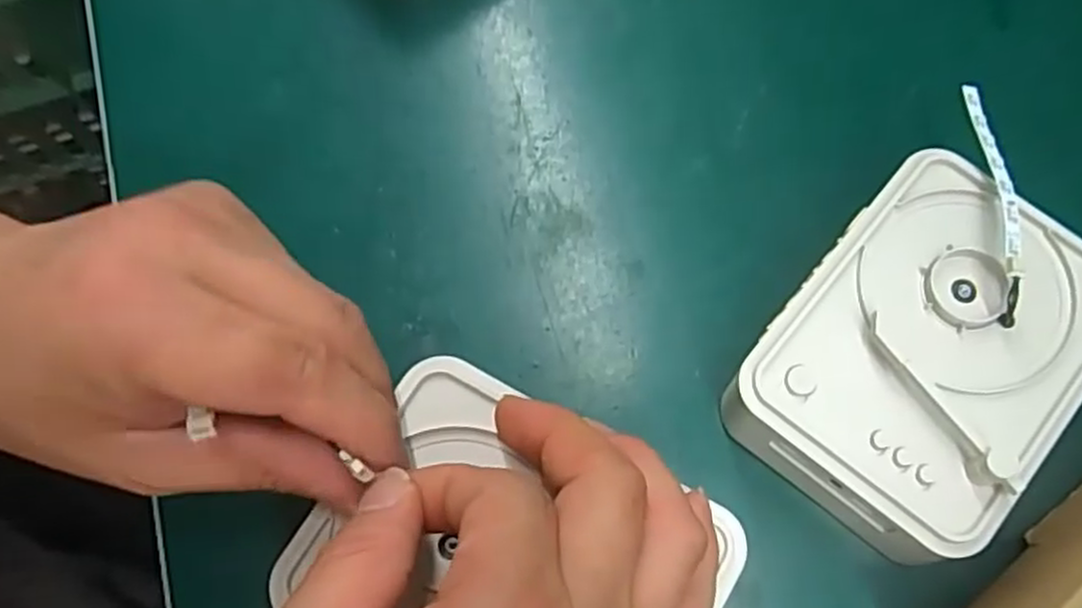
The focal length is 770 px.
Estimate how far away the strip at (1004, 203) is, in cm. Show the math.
Endpoints: (969, 83), (1010, 328)
Physical span ≈ 8.6 cm
Span in the image = sqrt((1010 - 969)^2 + (328 - 83)^2) = 248 px
Depth = focal length * physical span / span in the image = 770 * 8.6 / 248 = 26.7 cm
